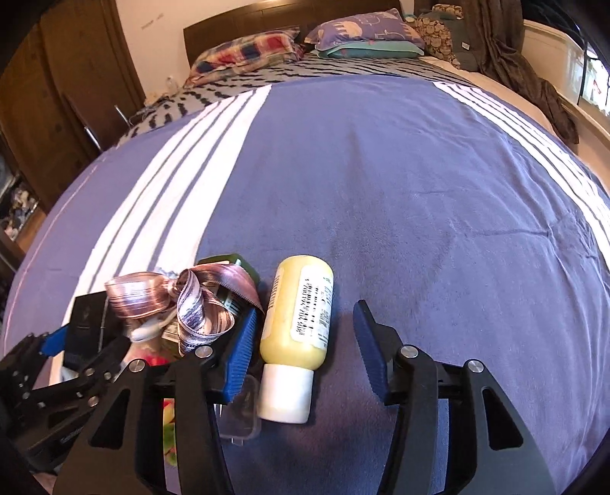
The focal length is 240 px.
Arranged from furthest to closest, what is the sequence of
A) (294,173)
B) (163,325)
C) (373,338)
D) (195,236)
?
(294,173) → (195,236) → (163,325) → (373,338)

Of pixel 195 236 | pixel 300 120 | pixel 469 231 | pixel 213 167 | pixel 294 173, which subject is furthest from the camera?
pixel 300 120

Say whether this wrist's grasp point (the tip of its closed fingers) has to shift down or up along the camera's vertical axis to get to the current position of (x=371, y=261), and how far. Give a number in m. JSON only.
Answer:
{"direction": "up", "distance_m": 0.030}

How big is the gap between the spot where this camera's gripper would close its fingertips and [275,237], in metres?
0.064

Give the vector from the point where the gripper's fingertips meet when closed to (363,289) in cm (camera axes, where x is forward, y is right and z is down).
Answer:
(0.1, 3.2, -1.4)

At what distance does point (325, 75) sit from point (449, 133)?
19.87 inches

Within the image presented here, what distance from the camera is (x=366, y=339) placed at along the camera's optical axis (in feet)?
0.287

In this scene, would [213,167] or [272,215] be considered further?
[213,167]

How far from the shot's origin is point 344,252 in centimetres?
14.9

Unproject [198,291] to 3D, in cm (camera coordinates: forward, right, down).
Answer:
(9.5, -4.6, 1.8)

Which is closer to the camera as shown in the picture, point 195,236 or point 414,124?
point 195,236

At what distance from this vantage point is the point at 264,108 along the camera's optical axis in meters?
0.391

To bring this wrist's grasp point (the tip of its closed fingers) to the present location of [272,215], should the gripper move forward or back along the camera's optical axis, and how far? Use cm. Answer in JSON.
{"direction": "forward", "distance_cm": 5.4}

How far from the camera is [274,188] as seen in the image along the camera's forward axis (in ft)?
0.677

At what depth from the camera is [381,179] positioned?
193mm

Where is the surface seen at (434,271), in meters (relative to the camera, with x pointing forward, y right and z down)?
(0.128, 0.080, 0.013)

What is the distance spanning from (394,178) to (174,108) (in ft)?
3.346

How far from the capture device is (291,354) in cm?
9.1

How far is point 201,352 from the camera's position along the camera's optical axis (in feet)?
0.236

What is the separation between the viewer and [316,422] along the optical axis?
0.291 ft

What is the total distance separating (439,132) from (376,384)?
0.321 m

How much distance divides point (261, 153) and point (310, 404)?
25.5cm

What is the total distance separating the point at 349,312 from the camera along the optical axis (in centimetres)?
12.3

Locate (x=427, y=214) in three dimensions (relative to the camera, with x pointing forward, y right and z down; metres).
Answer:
(0.159, 0.093, -0.027)

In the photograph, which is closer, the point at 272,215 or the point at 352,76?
the point at 272,215

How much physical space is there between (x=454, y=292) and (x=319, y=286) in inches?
3.23

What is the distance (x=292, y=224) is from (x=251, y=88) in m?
0.686
